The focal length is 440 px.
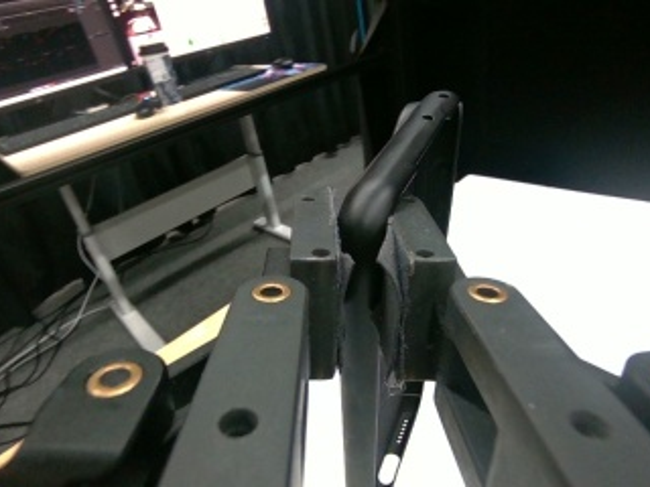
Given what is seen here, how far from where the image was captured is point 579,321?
0.421m

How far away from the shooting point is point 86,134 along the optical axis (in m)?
1.246

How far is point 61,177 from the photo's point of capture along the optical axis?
3.132ft

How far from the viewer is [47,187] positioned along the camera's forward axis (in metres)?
0.938

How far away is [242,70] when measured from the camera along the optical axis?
1.652 meters

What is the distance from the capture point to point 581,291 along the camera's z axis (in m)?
0.456

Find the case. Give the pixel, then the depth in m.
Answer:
(393, 161), 0.110 m

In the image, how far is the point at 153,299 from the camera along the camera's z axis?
5.880 ft

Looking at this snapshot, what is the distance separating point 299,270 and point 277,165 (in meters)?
2.500

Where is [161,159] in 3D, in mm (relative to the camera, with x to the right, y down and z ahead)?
(-732, -378, 1972)

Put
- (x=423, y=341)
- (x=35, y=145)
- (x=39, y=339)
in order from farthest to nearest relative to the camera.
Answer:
(x=39, y=339) > (x=35, y=145) > (x=423, y=341)

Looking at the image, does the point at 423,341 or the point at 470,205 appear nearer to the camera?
the point at 423,341

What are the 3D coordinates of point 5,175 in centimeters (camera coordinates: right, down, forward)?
(-121.7, -26.0, 166.6)

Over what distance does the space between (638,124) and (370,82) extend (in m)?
0.794

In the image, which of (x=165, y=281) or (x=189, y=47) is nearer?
(x=189, y=47)

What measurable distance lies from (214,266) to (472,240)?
4.968 feet

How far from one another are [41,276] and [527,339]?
219.1cm

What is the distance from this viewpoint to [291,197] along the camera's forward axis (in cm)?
231.9
